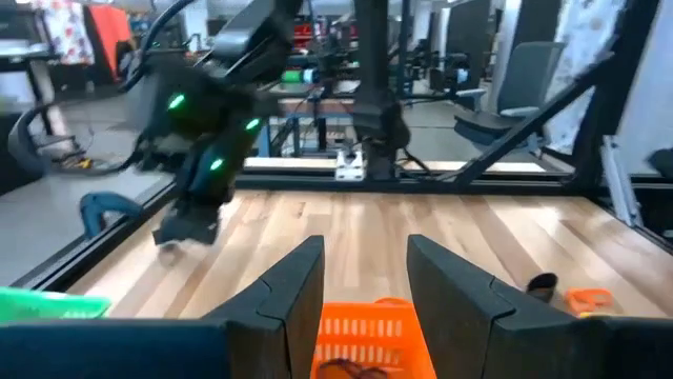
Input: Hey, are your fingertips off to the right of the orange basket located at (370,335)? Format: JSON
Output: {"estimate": false}
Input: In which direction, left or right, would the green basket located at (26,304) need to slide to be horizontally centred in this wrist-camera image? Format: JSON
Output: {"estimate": "right"}
